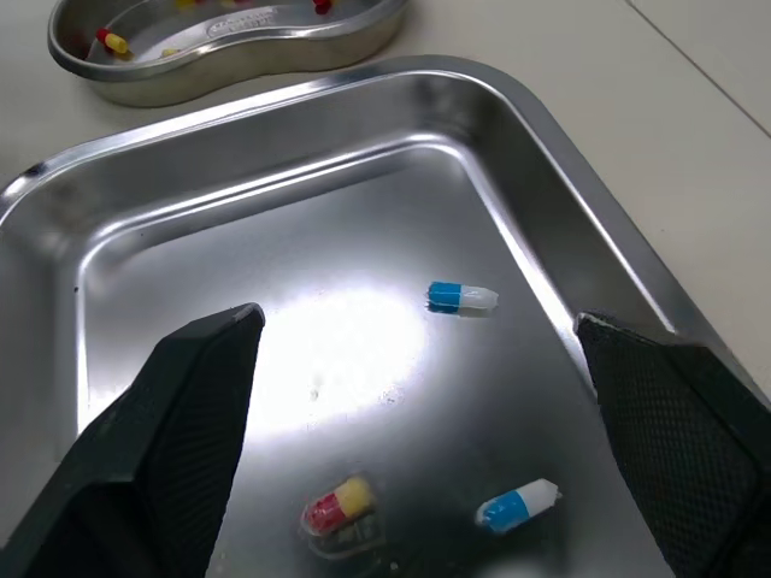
(1) Picture-wise, is the tray at (225, 41) up or down from the capsule at (352, 499)? Answer in JSON.
Solution: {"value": "up"}
(2) I need the tray at (225, 41) at the capsule at (352, 499). Do I move it left or right in the picture? Answer in JSON.
Solution: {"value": "right"}
(3) If the robot picked up the capsule at (352, 499) and carried it to the tray at (225, 41), would that object end up farther from the camera or closer to it than where it started? Answer in JSON.
Solution: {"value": "farther"}
